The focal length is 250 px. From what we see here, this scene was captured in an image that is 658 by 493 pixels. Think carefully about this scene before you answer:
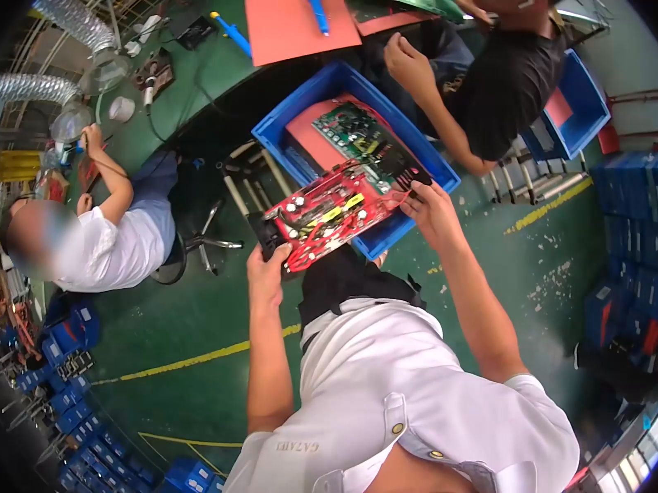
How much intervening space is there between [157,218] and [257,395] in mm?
813

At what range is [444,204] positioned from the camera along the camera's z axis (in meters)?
0.362

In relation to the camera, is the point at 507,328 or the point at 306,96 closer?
the point at 507,328

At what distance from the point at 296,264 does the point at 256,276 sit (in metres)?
0.072

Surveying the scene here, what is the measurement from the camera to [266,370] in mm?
376

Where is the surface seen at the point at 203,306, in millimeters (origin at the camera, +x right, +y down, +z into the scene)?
(-905, 431, 1619)

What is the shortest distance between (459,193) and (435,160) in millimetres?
733

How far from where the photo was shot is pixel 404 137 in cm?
71.8

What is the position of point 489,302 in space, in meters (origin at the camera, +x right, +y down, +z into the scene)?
(0.257, 0.089, 0.338)

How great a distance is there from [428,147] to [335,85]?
0.394 m

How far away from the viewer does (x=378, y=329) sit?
0.393m

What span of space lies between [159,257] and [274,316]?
723 mm

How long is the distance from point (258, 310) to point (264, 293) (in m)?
0.031

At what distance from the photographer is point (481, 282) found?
34.7cm

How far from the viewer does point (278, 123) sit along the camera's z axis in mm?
730

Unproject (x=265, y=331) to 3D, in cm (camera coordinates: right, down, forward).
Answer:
(-10.5, 13.8, 38.8)

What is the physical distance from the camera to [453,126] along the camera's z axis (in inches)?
16.23

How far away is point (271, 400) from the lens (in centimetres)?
36.6

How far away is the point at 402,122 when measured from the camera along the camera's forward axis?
2.153 ft
